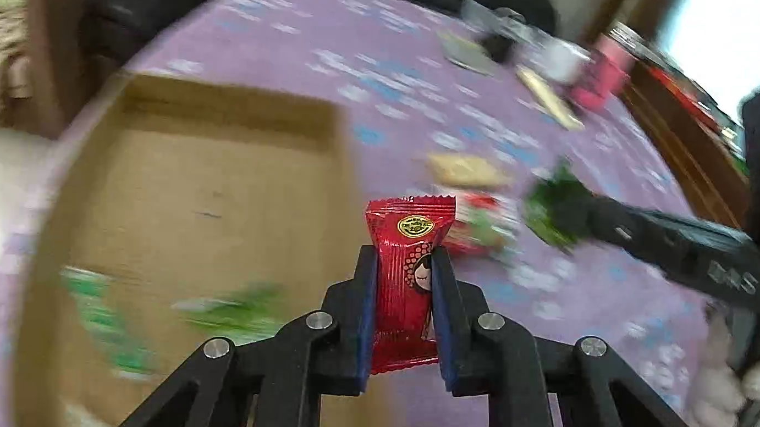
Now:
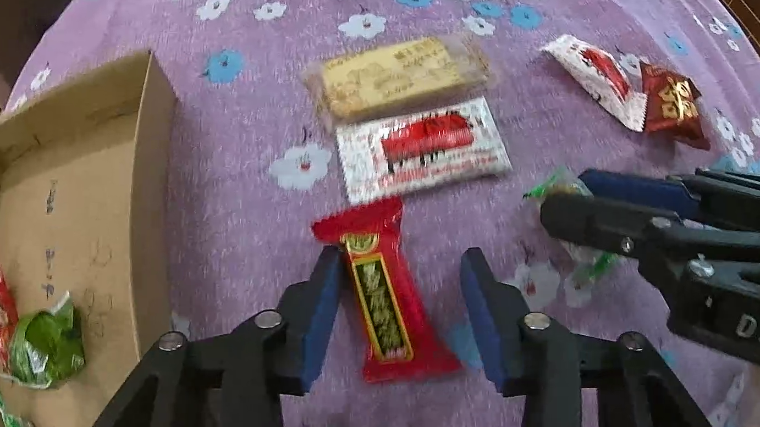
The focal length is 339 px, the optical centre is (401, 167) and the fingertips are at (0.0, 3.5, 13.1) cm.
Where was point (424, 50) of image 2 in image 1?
[479, 163]
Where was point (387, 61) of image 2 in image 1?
[464, 163]
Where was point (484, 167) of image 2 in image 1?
[502, 224]
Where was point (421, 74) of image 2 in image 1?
[479, 174]
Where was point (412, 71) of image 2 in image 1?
[475, 171]
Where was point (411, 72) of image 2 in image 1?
[474, 171]
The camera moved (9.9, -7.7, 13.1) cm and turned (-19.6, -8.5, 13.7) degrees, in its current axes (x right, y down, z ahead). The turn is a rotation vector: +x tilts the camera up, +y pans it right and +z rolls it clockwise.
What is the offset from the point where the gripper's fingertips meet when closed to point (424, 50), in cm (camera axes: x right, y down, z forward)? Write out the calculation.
Match in image 1: (479, 163)
Lens distortion: small
Corrected for the turn = (479, 163) rotated by (19.6, 8.5, -13.7) degrees = (524, 11)
Disparity in x = 524 - 424 = 100 px
Pixels from centre = 524 - 401 = 123 px
Depth = (focal length * move right - pixels from centre * move ahead) / disparity = (339 * 9.9 - 123 * 13.1) / 100 = (3356.1 - 1611.3) / 100 = 1744.8 / 100 = 17.4 cm
Right of the camera ~ 1.3 cm
Down from the camera ~ -6.3 cm
From the fingertips = (right, down, depth) - fingertips = (1.3, -6.3, 17.4) - (0.0, 3.5, 13.1) = (1.3, -9.8, 4.3) cm
Would the fingertips close on that exact spot? no
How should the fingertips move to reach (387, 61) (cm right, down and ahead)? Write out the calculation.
Match in image 1: (464, 163)
Lens distortion: small
Corrected for the turn = (464, 163) rotated by (19.6, 8.5, -13.7) degrees = (507, 16)
Disparity in x = 507 - 387 = 120 px
Pixels from centre = 507 - 401 = 106 px
Depth = (focal length * move right - pixels from centre * move ahead) / disparity = (339 * 9.9 - 106 * 13.1) / 120 = (3356.1 - 1388.6) / 120 = 1967.5 / 120 = 16.4 cm
Right of the camera ~ -0.7 cm
Down from the camera ~ -5.3 cm
From the fingertips = (right, down, depth) - fingertips = (-0.7, -5.3, 16.4) - (0.0, 3.5, 13.1) = (-0.7, -8.8, 3.3) cm
Would the fingertips close on that exact spot? no
